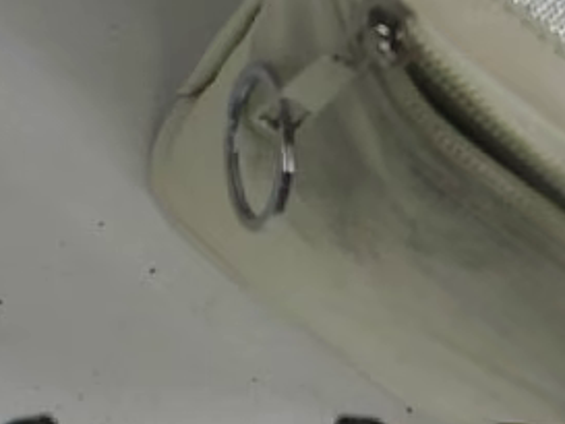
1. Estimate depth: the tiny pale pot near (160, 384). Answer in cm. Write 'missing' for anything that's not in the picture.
missing
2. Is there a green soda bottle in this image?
No.
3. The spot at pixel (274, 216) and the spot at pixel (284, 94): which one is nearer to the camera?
The spot at pixel (284, 94).
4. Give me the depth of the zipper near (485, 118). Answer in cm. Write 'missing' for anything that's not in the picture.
15.3 centimeters.
